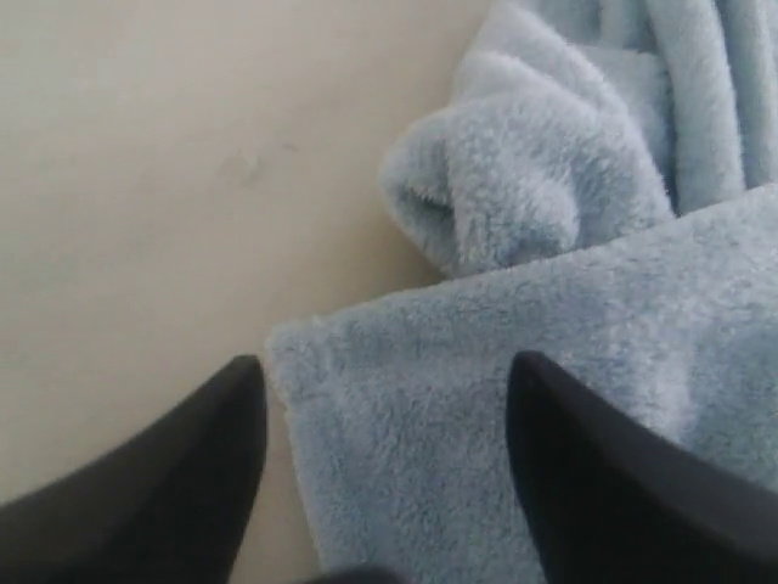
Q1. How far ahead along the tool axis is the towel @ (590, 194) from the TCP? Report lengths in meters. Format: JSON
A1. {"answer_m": 0.054}

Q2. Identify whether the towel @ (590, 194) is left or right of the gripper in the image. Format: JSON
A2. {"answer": "right"}

